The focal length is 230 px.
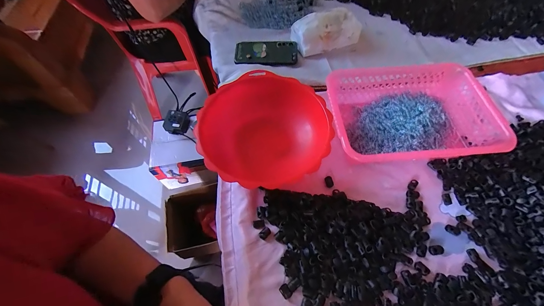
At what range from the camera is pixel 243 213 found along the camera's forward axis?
1.352ft

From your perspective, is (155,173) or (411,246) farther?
(155,173)

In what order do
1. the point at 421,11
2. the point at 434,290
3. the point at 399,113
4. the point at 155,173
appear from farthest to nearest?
the point at 155,173
the point at 421,11
the point at 399,113
the point at 434,290

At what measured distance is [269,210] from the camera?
1.350ft

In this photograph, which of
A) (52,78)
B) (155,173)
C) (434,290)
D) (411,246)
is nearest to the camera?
(434,290)

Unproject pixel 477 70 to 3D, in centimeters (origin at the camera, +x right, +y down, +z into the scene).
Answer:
(51.9, -21.0, 58.7)

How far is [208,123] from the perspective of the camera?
447mm

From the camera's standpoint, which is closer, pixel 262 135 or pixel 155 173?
pixel 262 135

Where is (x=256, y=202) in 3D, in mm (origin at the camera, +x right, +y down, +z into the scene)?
(-29, 89, 421)

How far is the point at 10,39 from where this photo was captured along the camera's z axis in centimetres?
84.3

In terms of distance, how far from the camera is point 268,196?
1.385ft

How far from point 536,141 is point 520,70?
271 millimetres

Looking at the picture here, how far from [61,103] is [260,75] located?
1.088 meters

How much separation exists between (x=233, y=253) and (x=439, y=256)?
0.337 metres

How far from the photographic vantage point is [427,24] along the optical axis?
66.5cm

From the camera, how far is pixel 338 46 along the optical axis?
611 mm

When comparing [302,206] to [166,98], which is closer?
[302,206]

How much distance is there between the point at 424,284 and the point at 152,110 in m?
1.287

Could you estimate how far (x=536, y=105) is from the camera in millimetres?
529

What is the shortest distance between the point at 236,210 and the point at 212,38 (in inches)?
19.06

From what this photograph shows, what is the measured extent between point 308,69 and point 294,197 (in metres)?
0.352

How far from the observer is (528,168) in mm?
407

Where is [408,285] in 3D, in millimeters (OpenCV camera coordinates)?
(206, 202, 352)
